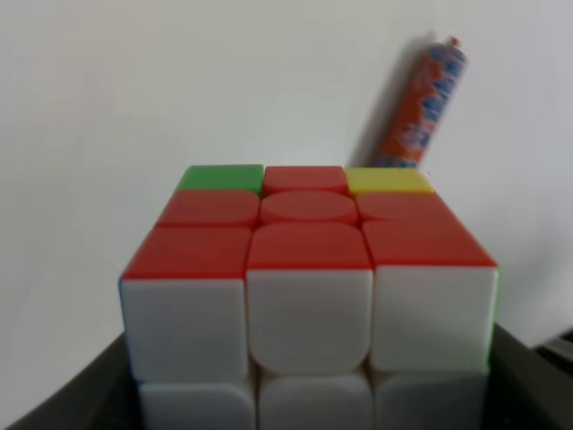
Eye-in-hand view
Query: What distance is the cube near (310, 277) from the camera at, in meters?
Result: It's roughly 0.08m from the lens.
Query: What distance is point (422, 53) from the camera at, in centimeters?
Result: 35cm, roughly.
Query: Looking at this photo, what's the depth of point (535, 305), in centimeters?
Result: Close to 49cm.
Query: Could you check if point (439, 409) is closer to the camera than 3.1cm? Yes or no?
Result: no
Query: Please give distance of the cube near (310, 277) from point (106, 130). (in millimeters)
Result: Estimated: 237mm.
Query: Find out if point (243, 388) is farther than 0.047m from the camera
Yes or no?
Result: yes
